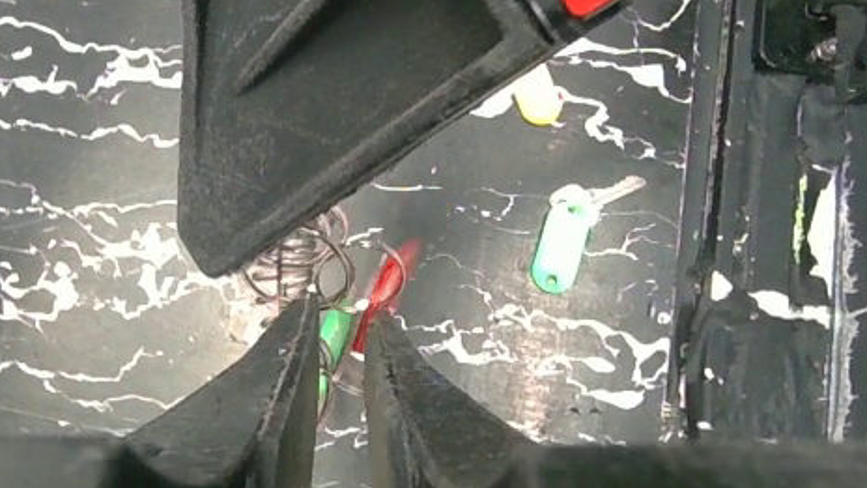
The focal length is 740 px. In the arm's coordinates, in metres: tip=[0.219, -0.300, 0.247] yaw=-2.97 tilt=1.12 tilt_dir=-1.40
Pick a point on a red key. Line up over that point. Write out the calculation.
Red key: at (385, 287)
Where the gripper would land: (337, 377)
Offset right in the picture ≈ 0.024 m
Offset up in the picture ≈ 0.046 m
Picture right, in the arm's axes = (cos(yaw), sin(yaw)) = (cos(-2.97), sin(-2.97)) = (-0.985, -0.171)
Picture up, in the arm's axes = (-sin(yaw), cos(yaw)) = (0.171, -0.985)
Move = offset right · picture right + offset up · picture up = 0.024 · (-0.985, -0.171) + 0.046 · (0.171, -0.985) = (-0.016, -0.049) m
Target = tip + move = (0.219, -0.300) + (-0.016, -0.049) = (0.203, -0.349) m
Length of the move = √((-0.016)² + (-0.049)²) = 0.052 m
Already lined up (within 0.02 m)? 0.052 ≥ 0.02, so no
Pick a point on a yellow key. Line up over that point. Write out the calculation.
Yellow key: at (535, 105)
Where the gripper would land: (337, 377)
Offset right in the picture ≈ 0.106 m
Offset up in the picture ≈ 0.146 m
Picture right, in the arm's axes = (cos(yaw), sin(yaw)) = (cos(-2.97), sin(-2.97)) = (-0.985, -0.171)
Picture up, in the arm's axes = (-sin(yaw), cos(yaw)) = (0.171, -0.985)
Move = offset right · picture right + offset up · picture up = 0.106 · (-0.985, -0.171) + 0.146 · (0.171, -0.985) = (-0.079, -0.162) m
Target = tip + move = (0.219, -0.300) + (-0.079, -0.162) = (0.140, -0.462) m
Length of the move = √((-0.079)² + (-0.162)²) = 0.180 m
Already lined up (within 0.02 m)? 0.180 ≥ 0.02, so no
